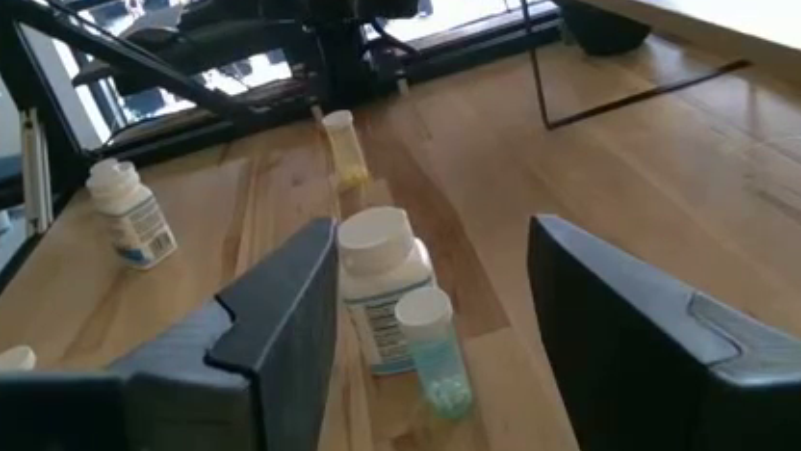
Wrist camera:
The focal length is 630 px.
Input: How far am I from the white cap at column 374, row 232, measured at the fingertips?
Output: Something like 0.21 m.
